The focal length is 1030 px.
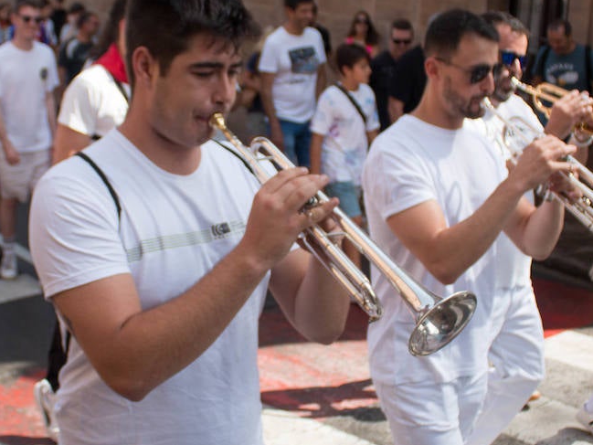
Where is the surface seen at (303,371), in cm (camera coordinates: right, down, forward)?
(4, 88, 612)

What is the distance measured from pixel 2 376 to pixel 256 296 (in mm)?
3775

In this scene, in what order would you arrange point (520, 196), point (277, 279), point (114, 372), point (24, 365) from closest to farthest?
point (114, 372) < point (277, 279) < point (520, 196) < point (24, 365)

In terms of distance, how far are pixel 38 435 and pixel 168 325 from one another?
3.34 meters

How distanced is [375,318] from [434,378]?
0.82 metres

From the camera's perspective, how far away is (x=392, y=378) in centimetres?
324

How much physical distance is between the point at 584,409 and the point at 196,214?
11.5ft

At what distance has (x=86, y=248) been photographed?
2139 mm

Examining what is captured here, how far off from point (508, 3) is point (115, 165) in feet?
31.2

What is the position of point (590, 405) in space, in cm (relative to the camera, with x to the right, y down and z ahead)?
(146, 91, 524)

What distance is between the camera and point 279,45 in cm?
855

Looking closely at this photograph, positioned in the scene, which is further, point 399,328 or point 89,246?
point 399,328

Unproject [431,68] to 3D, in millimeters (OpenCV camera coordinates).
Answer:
(457, -521, 3532)

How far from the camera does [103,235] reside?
7.10 feet

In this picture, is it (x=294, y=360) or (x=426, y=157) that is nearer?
(x=426, y=157)

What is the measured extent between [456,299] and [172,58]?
0.87 meters

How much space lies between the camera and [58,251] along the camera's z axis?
2157 mm

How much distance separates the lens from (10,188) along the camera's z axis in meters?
7.63

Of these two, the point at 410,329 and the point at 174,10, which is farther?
the point at 410,329

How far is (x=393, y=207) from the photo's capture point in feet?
10.9

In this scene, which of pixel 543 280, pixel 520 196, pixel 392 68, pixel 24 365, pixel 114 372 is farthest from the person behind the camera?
pixel 392 68

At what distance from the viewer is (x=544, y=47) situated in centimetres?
968

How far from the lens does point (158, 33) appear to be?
7.38 feet
